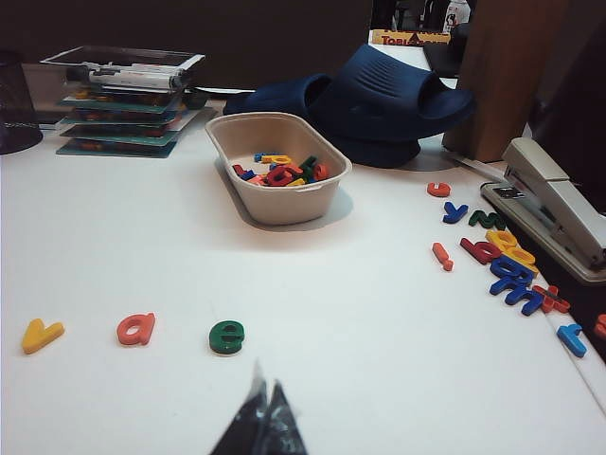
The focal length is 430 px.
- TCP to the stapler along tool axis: 27.0 cm
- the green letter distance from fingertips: 19.0 cm
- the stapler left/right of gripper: Right
